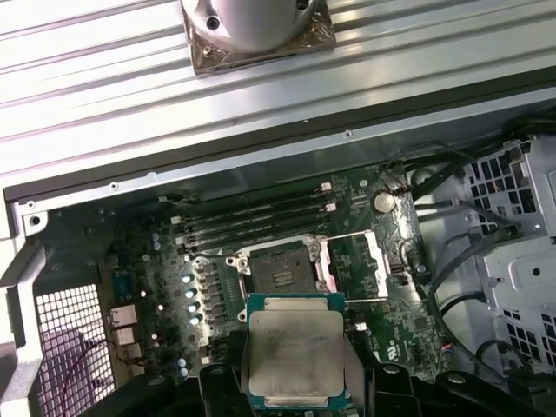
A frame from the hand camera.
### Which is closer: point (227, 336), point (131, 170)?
Point (131, 170)

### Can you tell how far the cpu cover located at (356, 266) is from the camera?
33.8 cm

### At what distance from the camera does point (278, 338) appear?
15.6 cm

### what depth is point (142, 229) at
34.6 cm

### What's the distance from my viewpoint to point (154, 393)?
9.9 cm

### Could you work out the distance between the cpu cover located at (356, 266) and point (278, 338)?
19.8 cm

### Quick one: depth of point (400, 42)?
37.8 cm

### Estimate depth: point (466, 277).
34.8 cm

